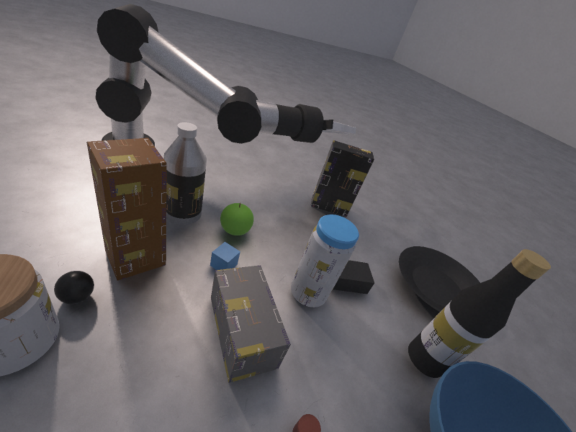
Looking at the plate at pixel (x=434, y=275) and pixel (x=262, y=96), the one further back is pixel (x=262, y=96).
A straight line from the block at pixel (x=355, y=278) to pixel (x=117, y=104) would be 56.3 cm long.
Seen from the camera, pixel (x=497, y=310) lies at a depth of 35.3 cm.
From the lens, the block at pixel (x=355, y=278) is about 51.8 cm away.
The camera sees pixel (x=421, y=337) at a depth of 44.4 cm.
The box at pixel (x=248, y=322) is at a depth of 36.3 cm.
